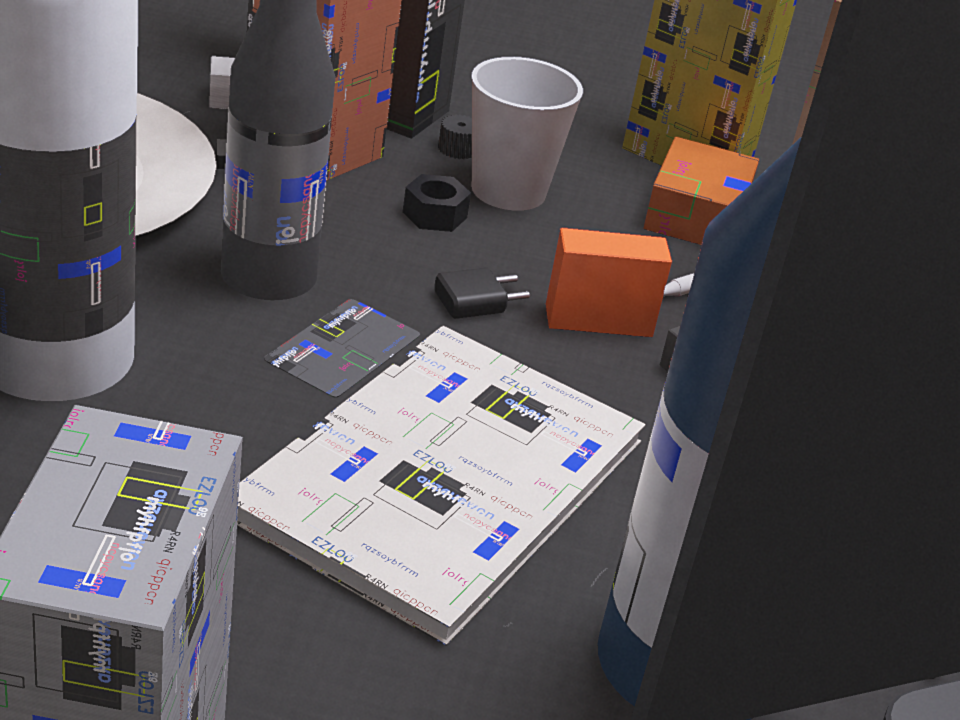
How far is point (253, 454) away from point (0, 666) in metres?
0.32

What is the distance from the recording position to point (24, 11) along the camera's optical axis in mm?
714

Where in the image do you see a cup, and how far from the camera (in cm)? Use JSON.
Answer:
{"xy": [517, 131], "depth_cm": 103.4}

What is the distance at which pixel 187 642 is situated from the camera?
0.55 meters

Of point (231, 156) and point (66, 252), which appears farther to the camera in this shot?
point (231, 156)

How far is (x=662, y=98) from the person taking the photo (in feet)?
3.73

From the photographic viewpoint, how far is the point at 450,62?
1.15m

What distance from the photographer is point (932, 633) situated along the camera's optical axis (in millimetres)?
555

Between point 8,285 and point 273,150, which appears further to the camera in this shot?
point 273,150

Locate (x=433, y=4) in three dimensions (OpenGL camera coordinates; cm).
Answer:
(-3.2, 24.8, -108.6)

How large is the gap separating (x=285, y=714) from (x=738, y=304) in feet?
0.91

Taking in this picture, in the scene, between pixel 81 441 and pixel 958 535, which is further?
pixel 81 441

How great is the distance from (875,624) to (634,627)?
0.614 feet

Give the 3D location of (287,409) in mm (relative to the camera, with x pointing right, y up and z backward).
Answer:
(-107, -28, -870)

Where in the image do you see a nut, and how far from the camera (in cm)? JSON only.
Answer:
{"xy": [436, 202], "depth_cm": 103.4}

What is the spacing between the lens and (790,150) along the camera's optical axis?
598mm

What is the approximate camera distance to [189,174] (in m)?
1.03

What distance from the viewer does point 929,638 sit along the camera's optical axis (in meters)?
0.56

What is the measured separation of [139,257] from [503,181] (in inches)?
9.97
